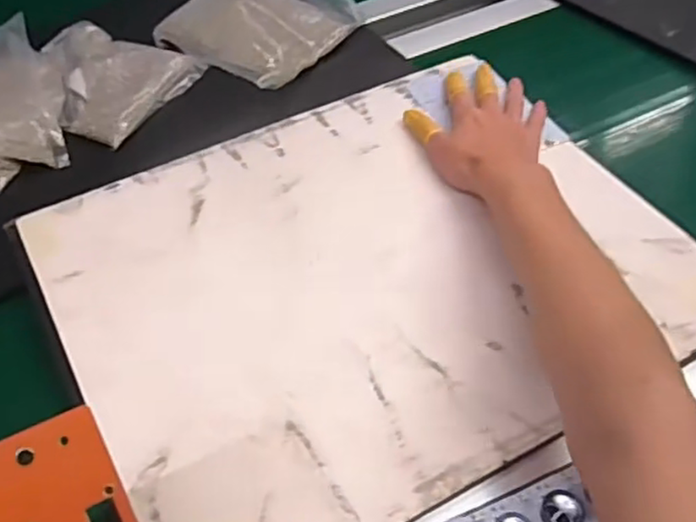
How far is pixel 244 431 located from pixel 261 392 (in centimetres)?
3.0

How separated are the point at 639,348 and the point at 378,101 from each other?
0.377 m

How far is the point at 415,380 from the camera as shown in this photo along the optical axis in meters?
0.462

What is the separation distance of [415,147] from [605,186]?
16.4 centimetres

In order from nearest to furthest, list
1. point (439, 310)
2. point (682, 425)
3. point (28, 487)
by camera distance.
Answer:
point (28, 487)
point (682, 425)
point (439, 310)

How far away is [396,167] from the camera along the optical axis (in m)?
0.580

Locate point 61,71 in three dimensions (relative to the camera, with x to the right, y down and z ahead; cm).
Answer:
(-28.6, -18.9, 63.8)

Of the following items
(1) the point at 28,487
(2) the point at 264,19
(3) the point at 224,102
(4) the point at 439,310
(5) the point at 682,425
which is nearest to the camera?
(1) the point at 28,487

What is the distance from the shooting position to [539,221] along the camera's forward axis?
18.10 inches

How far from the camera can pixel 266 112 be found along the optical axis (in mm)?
806

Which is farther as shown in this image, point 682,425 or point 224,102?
point 224,102

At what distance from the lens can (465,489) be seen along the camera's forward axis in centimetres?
41.7

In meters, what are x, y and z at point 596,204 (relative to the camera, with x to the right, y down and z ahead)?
(0.209, -0.047, 0.580)

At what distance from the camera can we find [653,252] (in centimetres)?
54.6

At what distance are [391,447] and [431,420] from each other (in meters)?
0.034

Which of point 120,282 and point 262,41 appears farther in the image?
point 262,41

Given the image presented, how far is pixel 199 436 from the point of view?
42.9cm

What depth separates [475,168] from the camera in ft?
1.814

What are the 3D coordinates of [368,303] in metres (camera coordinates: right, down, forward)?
(0.014, 0.033, 0.501)

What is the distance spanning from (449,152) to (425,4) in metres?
0.280

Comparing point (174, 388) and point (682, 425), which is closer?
point (682, 425)

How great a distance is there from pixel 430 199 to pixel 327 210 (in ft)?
0.282

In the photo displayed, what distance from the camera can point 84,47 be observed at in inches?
26.67
